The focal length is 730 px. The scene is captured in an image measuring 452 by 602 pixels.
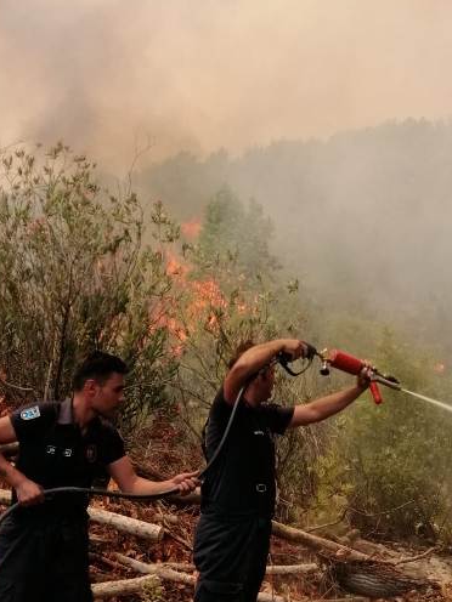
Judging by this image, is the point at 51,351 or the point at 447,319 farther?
the point at 447,319

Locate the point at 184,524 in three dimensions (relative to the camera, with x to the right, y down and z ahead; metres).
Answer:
(-0.44, 2.39, 7.90)

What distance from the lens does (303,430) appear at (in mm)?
10505

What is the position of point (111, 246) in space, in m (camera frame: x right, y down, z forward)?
(-1.45, -0.69, 9.39)

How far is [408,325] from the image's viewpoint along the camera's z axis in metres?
55.8

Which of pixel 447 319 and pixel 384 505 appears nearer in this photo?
pixel 384 505

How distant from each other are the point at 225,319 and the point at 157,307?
3.09 feet

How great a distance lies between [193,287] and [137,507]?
3627 mm

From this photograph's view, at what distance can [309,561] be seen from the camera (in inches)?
331

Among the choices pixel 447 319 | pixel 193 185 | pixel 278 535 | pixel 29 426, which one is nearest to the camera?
pixel 29 426

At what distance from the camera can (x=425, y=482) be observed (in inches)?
453

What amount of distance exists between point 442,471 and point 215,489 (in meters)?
9.16

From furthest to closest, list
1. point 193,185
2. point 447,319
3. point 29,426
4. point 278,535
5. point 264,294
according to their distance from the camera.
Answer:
1. point 193,185
2. point 447,319
3. point 264,294
4. point 278,535
5. point 29,426

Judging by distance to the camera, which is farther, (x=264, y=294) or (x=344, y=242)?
(x=344, y=242)

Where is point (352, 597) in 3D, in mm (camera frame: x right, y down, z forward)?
(1383, 3214, 7964)

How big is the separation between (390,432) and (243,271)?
359 centimetres

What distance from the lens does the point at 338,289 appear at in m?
63.5

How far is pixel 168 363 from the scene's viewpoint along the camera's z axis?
10222 mm

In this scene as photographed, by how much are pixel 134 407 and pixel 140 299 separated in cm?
156

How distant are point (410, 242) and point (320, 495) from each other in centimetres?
6302

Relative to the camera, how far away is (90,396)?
4.12m

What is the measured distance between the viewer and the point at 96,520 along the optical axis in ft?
23.7

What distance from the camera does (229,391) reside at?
424 cm
